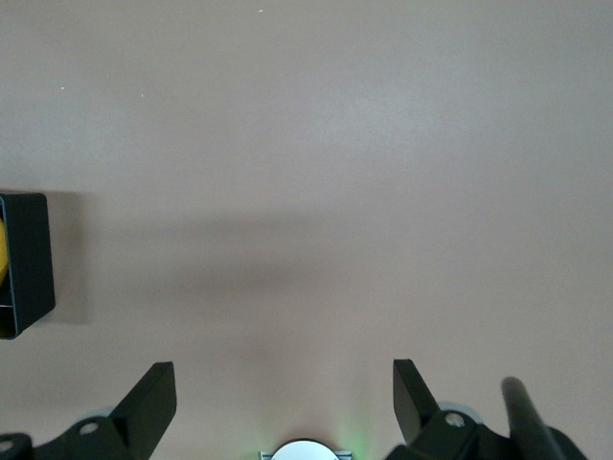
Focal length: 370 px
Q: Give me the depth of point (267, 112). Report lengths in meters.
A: 0.628 m, roughly.
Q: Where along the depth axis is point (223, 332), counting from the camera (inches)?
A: Somewhere near 27.9 in.
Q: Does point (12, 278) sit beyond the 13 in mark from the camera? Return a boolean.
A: true
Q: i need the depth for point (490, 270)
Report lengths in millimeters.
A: Around 660 mm.
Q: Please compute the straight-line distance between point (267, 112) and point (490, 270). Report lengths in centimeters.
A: I'd say 48.1 cm.
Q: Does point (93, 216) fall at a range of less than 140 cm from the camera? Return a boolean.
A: true
